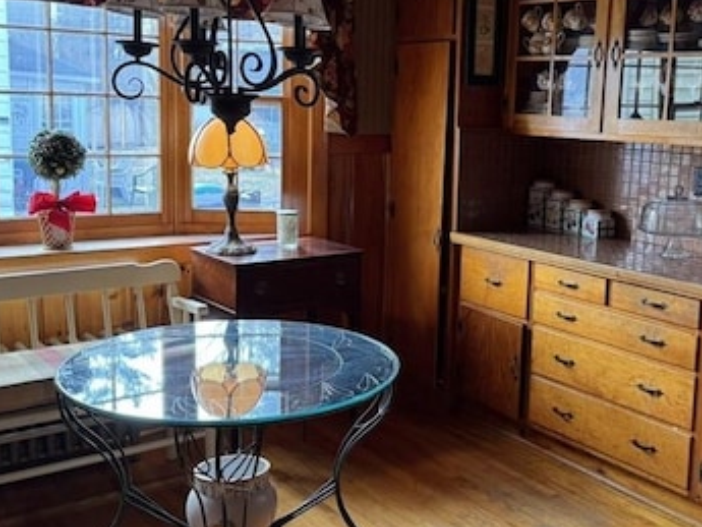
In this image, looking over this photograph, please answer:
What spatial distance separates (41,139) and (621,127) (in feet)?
7.30

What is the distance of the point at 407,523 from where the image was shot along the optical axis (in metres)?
3.11

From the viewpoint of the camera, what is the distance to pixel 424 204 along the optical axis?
4.08 m

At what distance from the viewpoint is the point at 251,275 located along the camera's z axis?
3.60m

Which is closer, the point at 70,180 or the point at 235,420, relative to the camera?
the point at 235,420

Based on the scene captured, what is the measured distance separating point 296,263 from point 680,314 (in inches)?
60.2

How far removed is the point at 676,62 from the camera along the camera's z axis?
3.22 metres

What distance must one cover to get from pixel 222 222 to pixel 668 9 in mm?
2087

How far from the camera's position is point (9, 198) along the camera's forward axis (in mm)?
3689

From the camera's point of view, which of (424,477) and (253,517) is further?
(424,477)

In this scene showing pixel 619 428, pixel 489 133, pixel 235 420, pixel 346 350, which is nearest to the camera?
pixel 235 420

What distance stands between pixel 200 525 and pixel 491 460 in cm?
153

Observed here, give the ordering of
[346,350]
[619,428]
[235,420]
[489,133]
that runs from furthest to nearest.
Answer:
[489,133] > [619,428] > [346,350] > [235,420]

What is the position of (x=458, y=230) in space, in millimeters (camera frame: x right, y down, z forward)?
(477, -144, 3964)

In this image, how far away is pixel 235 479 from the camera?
8.11 feet

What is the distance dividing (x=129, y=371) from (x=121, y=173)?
5.13 feet

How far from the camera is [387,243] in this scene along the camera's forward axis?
14.2 ft

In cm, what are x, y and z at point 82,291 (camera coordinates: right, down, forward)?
(-99, 10, 343)

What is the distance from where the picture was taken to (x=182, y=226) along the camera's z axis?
4039 millimetres

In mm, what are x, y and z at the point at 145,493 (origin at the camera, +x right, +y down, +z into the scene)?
(-734, 826, 3337)

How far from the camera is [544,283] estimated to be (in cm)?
354

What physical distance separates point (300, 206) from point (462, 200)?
768 mm

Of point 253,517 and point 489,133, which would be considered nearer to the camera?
point 253,517
